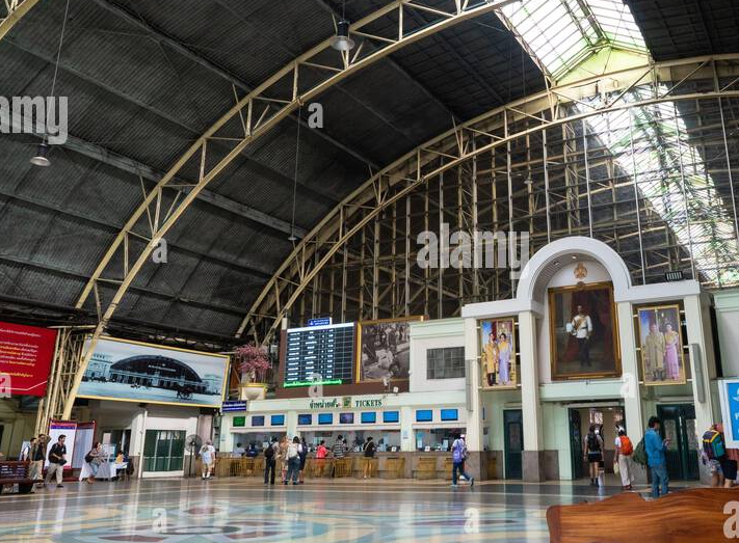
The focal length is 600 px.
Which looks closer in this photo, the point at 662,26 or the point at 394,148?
the point at 662,26

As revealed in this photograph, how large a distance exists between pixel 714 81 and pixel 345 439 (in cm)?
2257

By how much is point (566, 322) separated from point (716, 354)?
16.4 ft

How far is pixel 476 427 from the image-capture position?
20297 millimetres

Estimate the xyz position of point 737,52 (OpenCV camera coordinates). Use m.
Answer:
(15.28, -9.13, 23.15)

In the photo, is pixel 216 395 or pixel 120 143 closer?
pixel 120 143

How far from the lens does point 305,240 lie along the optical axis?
33.5m

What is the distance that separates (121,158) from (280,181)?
7.11 m

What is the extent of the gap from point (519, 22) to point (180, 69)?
528 inches

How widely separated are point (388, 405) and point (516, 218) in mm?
11702

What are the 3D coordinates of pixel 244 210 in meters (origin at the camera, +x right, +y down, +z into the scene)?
(-5.57, -2.82, 30.05)

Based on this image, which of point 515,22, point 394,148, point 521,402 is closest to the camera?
point 521,402

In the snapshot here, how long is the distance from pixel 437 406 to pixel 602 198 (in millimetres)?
13273

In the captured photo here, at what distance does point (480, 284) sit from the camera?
29630 millimetres

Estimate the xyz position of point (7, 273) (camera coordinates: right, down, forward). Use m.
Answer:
(-13.58, 0.18, 26.06)

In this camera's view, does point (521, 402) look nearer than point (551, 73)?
Yes

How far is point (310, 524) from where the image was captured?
9111 mm

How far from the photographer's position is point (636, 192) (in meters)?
25.6

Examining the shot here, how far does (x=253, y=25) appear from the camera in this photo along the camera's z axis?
74.4ft

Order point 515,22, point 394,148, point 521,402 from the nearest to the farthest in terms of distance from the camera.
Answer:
point 521,402, point 515,22, point 394,148

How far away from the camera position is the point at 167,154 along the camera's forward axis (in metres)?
26.5

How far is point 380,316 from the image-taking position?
32.6m

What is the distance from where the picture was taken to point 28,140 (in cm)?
2389
